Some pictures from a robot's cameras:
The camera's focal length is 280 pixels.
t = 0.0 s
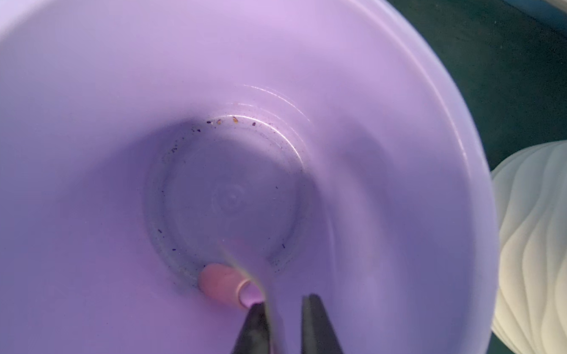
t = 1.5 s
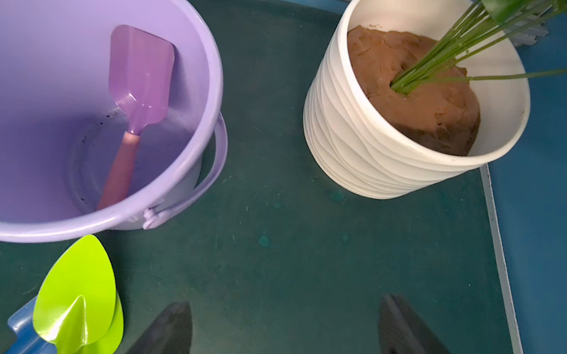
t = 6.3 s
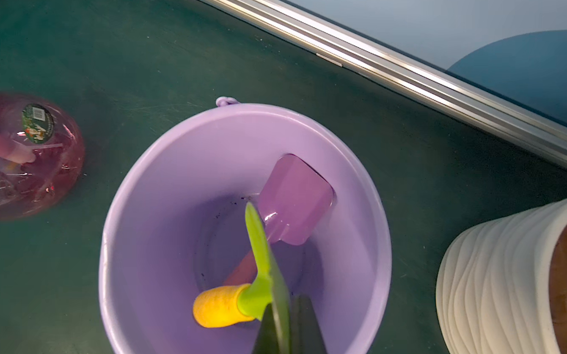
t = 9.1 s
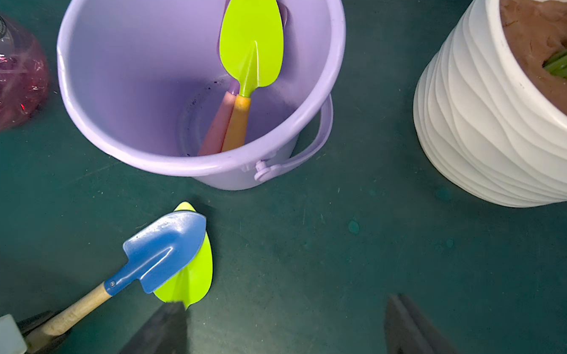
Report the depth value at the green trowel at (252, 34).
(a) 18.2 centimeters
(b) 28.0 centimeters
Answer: b
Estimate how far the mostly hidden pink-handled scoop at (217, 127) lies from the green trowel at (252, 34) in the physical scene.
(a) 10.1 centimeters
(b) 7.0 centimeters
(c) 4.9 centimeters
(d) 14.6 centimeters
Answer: a
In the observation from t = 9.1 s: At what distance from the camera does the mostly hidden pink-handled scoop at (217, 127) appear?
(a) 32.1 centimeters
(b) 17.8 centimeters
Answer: a
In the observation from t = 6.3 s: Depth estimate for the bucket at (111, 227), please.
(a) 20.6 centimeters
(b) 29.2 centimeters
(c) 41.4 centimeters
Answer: a
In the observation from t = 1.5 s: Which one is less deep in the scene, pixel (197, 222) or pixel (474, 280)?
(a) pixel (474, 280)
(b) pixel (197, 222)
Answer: b
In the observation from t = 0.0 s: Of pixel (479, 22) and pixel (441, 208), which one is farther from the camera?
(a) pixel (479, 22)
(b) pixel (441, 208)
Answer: a
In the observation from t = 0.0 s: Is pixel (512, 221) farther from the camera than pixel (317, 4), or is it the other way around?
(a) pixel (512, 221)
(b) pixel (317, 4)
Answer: a
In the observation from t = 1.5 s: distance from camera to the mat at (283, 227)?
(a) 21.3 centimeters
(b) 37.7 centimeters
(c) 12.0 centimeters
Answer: b
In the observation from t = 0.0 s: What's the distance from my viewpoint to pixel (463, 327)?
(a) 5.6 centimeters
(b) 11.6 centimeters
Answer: b
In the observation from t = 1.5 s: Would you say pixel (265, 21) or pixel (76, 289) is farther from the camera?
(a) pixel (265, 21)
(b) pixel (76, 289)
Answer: a
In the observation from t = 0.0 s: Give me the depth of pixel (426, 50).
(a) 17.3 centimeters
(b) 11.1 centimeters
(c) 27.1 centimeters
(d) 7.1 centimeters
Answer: b
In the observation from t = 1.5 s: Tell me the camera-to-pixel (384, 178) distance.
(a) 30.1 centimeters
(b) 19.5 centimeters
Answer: a
